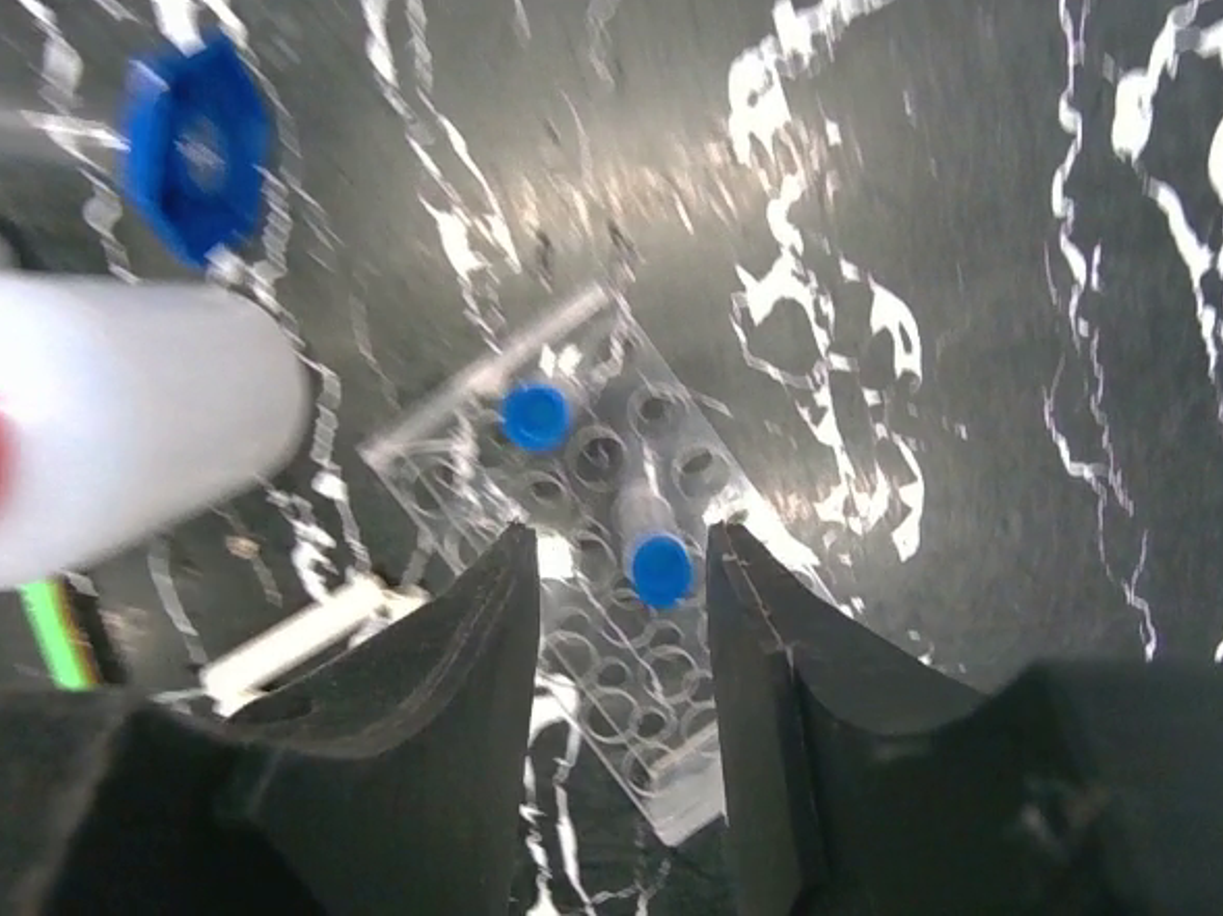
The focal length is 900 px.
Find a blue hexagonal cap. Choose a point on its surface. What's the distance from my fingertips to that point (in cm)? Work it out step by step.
Where the fingertips would meet: at (589, 533), depth ≈ 14.9 cm
Blue hexagonal cap: at (198, 127), depth ≈ 22.0 cm
Forward = object depth - fingertip depth = 22.0 - 14.9 = 7.1 cm
Right of the fingertips ≈ -10.0 cm
Down from the fingertips ≈ -9.1 cm
Straight-line distance = √(forward² + right² + down²) = √(7.1² + (-10.0)² + (-9.1)²) = 15.3 cm
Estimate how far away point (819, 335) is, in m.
0.26
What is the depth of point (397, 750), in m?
0.06
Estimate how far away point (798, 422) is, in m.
0.26
